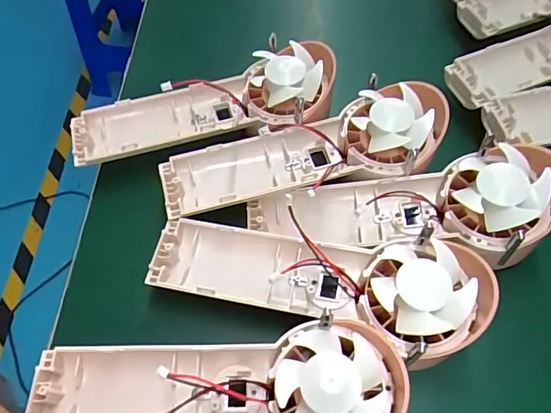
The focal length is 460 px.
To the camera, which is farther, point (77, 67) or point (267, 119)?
point (77, 67)

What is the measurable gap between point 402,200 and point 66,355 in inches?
7.98

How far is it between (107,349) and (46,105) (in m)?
1.599

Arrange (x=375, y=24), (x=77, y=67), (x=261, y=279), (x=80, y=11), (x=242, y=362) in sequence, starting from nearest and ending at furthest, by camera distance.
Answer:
(x=242, y=362), (x=261, y=279), (x=375, y=24), (x=80, y=11), (x=77, y=67)

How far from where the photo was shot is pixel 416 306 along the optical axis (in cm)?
21.7

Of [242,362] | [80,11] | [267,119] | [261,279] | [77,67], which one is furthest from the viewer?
[77,67]

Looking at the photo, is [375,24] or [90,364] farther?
[375,24]

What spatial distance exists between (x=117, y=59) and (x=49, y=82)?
0.412m

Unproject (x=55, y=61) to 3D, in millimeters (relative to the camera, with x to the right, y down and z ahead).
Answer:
(-674, -443, 1394)

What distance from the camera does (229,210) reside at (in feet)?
0.925

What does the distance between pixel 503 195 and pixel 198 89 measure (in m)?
0.200

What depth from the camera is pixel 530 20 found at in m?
0.332

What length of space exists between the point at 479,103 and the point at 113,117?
24.7cm

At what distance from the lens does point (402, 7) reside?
2.462 ft

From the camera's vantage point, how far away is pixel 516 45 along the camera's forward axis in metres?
0.334

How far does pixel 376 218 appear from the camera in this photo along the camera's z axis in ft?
0.910

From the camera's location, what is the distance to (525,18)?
33.3 centimetres

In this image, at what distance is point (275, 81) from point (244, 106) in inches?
1.31

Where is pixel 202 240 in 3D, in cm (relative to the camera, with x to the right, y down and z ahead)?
(-4.3, 2.0, 26.6)

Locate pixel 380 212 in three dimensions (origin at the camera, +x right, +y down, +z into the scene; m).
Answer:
(0.064, 0.003, 0.277)

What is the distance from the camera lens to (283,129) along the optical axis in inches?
11.35

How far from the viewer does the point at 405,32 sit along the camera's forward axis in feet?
2.649

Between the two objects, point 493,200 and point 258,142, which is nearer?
point 493,200
